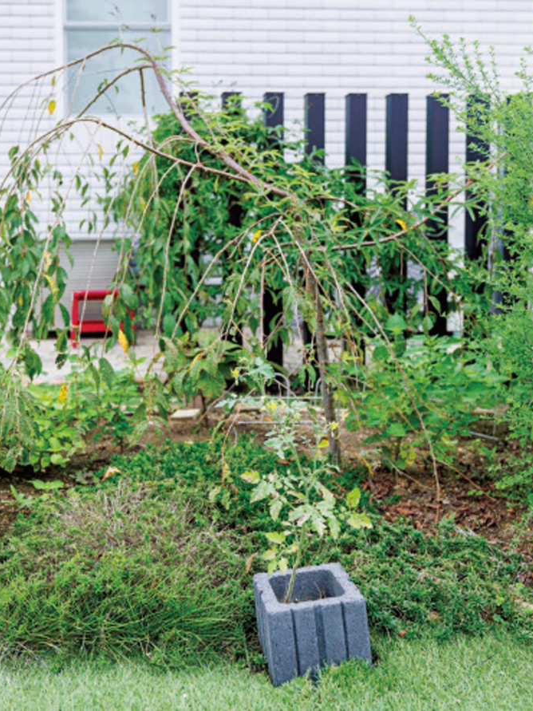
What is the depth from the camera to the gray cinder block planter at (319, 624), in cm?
203.3
